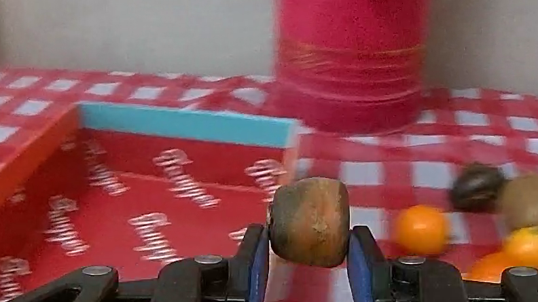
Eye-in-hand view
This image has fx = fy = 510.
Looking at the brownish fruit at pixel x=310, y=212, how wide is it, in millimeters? approximately 22 mm
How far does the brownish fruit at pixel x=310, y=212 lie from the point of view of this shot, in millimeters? approximately 137 mm
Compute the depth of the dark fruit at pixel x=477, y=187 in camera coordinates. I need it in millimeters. approximately 333 mm
